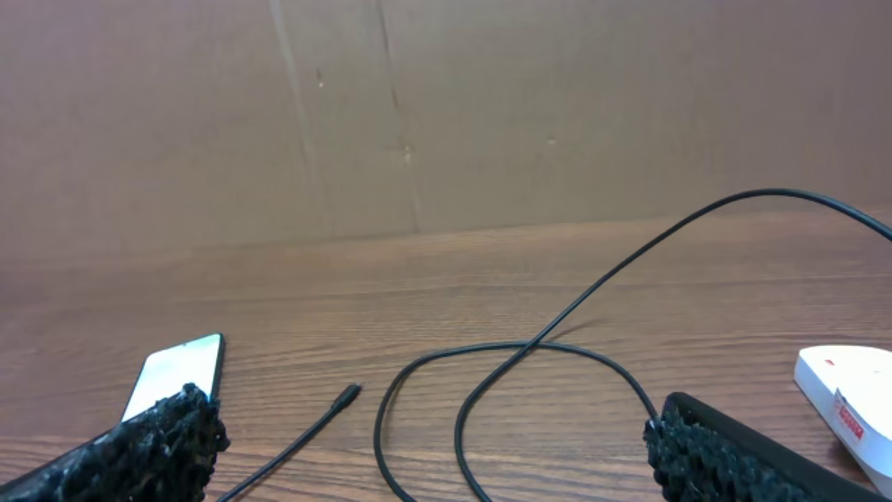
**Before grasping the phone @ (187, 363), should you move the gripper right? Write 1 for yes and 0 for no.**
0

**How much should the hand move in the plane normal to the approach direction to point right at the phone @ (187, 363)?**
left 247 millimeters; down 208 millimeters

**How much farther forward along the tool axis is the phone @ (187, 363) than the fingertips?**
273 millimeters

